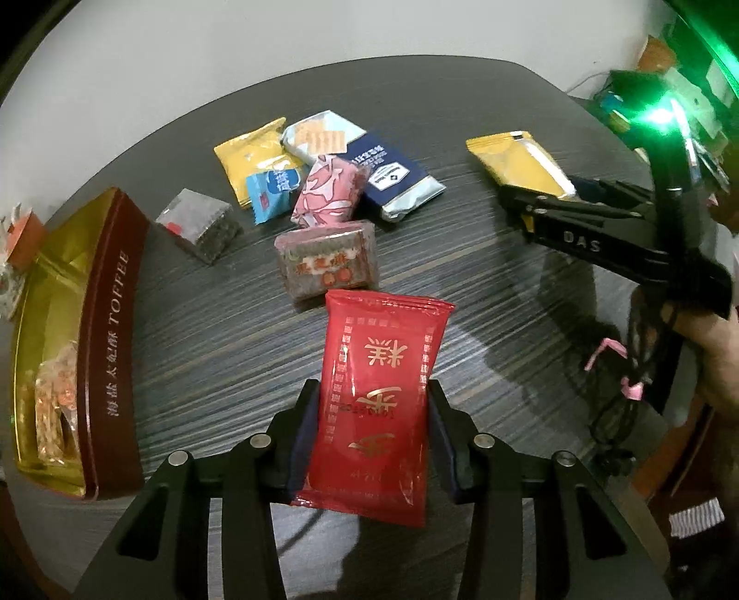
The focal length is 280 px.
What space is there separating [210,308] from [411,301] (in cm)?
12.2

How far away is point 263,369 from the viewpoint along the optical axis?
0.474 feet

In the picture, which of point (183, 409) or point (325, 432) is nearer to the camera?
point (325, 432)

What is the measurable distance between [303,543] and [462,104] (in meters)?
0.41

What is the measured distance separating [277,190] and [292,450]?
15.2 centimetres

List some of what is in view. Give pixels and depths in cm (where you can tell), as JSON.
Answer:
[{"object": "table", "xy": [193, 351], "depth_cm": 14.8}, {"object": "red packet", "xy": [377, 401], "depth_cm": 10.9}, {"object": "toffee tin", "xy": [104, 341]}]

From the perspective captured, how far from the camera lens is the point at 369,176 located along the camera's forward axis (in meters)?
0.15

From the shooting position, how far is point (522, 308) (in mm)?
157

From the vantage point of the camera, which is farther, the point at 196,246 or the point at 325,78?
the point at 325,78

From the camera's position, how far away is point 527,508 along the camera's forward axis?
0.367ft

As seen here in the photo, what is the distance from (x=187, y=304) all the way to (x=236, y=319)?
0.04 m

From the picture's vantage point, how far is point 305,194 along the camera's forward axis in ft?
0.49

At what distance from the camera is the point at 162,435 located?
12.7cm

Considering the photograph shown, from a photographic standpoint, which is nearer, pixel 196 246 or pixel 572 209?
pixel 572 209

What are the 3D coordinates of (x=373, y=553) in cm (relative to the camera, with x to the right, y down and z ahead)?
(0.2, 12.2, 10.6)

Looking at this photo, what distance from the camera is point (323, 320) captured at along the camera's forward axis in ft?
0.51

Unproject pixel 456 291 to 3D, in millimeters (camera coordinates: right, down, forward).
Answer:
(50, -12, 161)

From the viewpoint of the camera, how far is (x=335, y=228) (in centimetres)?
13.2
